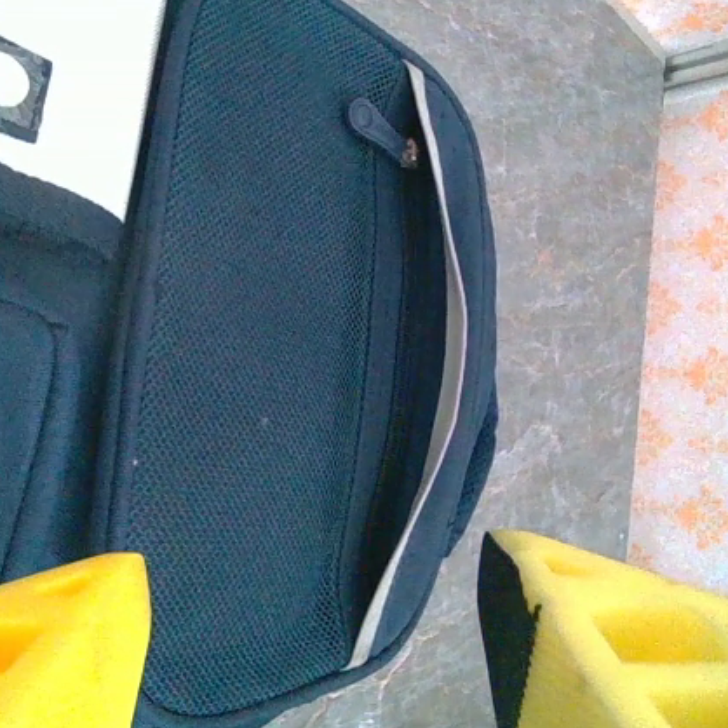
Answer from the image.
**How far is the navy-blue fabric backpack near [229, 382] in front of your fingers, counting only the gripper's forward direction?
[A] 6.4 centimetres
[B] 10.8 centimetres
[C] 3.9 centimetres**
[B] 10.8 centimetres

**Is the navy-blue fabric backpack near [229, 382] left or right of the gripper, and by how much?
[A] right: 2.5 centimetres
[B] left: 2.5 centimetres**
[B] left: 2.5 centimetres

